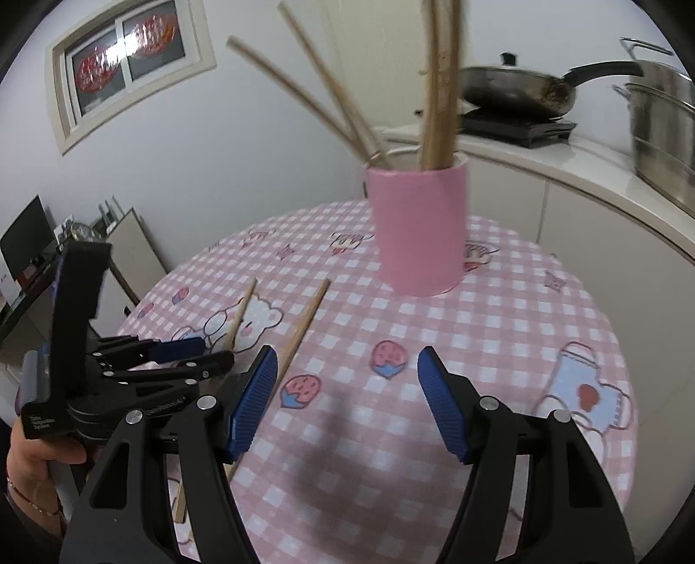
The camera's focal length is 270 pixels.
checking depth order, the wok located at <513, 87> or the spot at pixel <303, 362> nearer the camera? the spot at pixel <303, 362>
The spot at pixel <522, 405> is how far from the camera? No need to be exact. 13 centimeters
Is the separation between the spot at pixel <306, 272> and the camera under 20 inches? yes
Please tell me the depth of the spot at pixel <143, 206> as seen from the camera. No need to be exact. 116 centimeters
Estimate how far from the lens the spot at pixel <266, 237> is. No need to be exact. 37 centimeters
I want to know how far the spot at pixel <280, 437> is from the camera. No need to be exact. 15 centimeters
